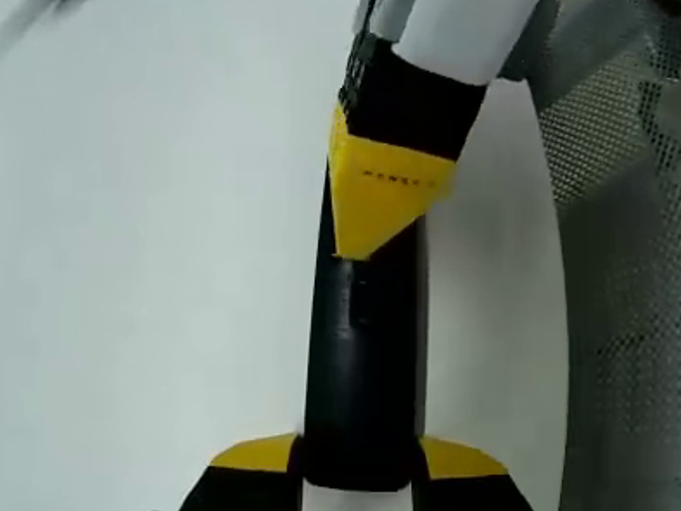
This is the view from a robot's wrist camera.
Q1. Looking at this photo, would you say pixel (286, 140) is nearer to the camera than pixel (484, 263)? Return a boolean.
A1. False

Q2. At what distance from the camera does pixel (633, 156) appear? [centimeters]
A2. Around 14.3 centimeters.

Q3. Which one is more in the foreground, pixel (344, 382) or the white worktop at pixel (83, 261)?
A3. Pixel (344, 382).

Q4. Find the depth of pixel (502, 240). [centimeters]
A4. Around 14.8 centimeters.

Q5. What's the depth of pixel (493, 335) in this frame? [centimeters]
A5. Around 13.6 centimeters.

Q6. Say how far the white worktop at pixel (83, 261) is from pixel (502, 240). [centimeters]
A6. Around 20.3 centimeters.

